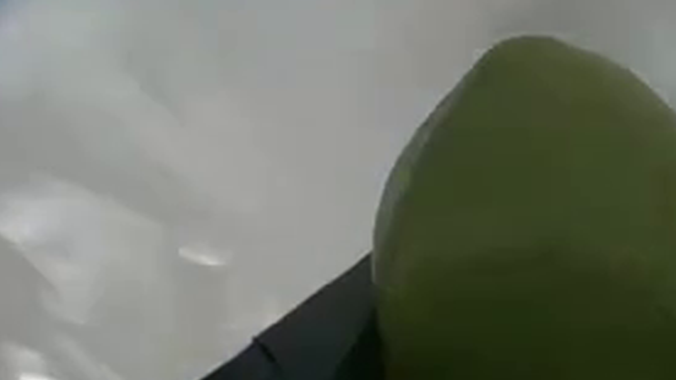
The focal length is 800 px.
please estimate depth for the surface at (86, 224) Maybe 12.1 inches.
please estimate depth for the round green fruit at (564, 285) Maybe 2.8 inches.
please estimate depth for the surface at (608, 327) Maybe 2.8 inches.
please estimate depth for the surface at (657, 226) Maybe 2.9 inches.
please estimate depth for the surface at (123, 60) Maybe 9.9 inches.
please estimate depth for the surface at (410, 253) Maybe 3.2 inches.
